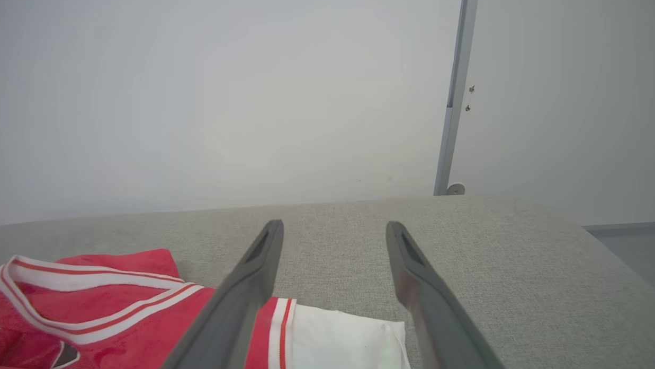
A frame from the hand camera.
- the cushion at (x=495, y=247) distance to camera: 297 millimeters
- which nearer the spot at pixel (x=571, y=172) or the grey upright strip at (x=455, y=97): The grey upright strip at (x=455, y=97)
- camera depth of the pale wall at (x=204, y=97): 474 millimeters
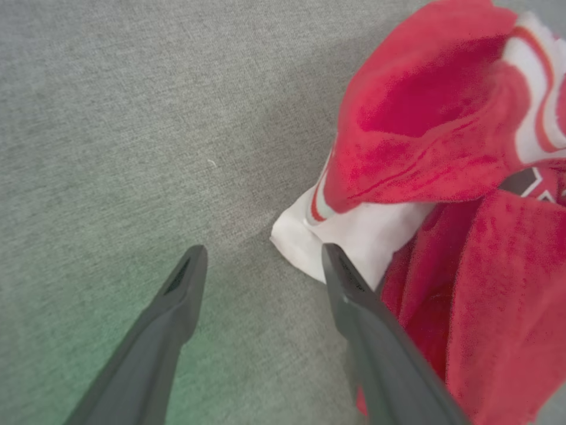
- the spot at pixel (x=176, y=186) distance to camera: 132 millimeters
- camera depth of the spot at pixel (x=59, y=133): 120 millimeters
